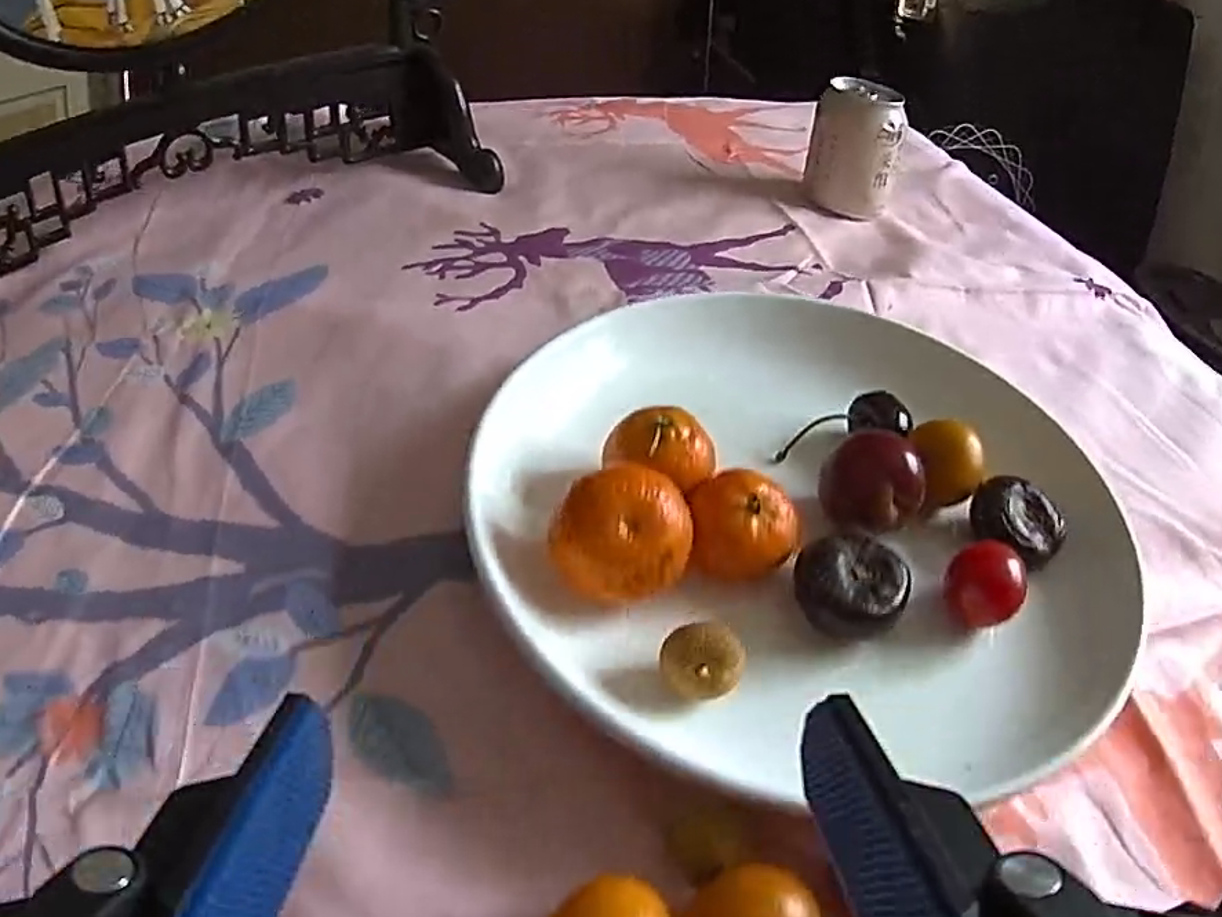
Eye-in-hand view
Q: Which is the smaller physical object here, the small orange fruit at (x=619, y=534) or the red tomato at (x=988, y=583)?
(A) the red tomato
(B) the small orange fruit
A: (A)
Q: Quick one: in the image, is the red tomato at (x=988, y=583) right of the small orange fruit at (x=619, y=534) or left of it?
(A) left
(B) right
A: (B)
